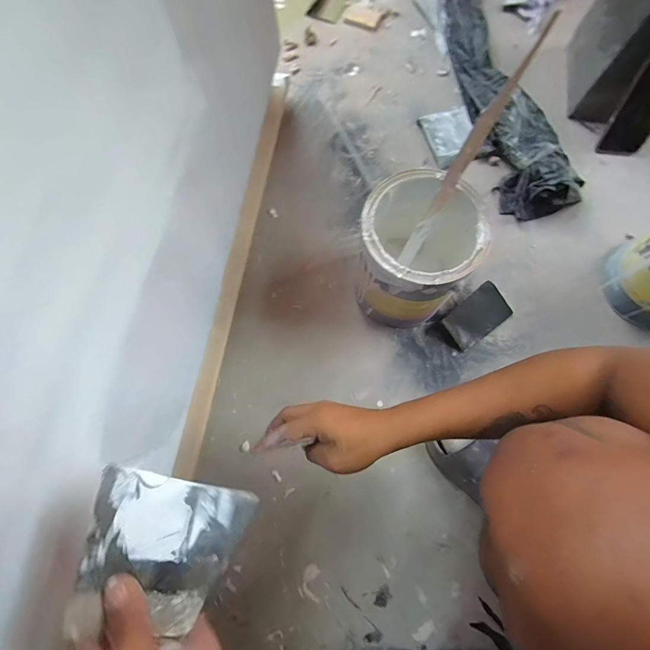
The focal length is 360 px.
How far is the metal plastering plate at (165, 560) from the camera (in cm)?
25.2
